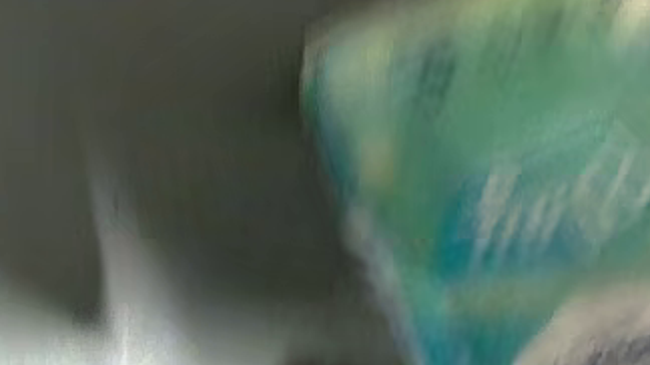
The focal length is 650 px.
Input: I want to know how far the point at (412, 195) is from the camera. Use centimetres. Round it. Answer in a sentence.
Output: Relative to the camera, the point at (412, 195) sits at a depth of 9 cm.
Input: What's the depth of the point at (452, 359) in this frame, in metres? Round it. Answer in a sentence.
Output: The point at (452, 359) is at a depth of 0.10 m.
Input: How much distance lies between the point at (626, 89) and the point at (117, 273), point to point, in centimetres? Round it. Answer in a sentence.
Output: The point at (626, 89) and the point at (117, 273) are 8 cm apart.
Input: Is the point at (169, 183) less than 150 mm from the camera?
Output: yes
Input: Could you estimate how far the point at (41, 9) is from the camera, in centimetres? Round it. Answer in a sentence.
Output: The point at (41, 9) has a depth from the camera of 9 cm.
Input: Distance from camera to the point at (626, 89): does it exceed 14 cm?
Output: no
